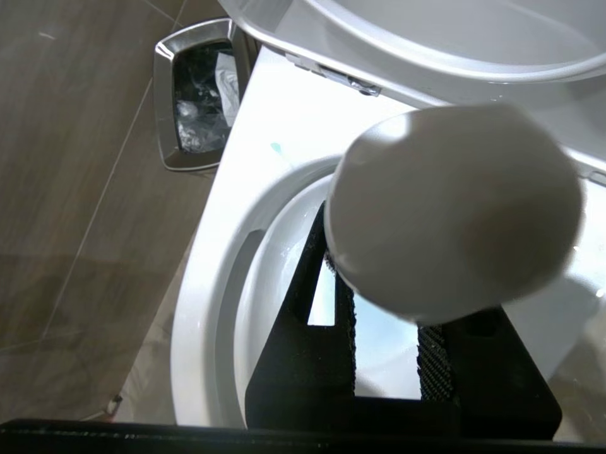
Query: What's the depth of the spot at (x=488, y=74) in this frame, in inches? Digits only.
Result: 8.9
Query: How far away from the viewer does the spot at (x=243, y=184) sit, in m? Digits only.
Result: 0.446
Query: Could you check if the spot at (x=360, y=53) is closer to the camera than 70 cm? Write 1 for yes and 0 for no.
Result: 1
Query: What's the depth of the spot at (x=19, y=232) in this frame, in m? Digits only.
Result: 0.653
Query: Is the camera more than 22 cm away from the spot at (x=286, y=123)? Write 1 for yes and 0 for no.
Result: 1
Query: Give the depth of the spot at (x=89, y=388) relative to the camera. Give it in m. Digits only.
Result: 0.958
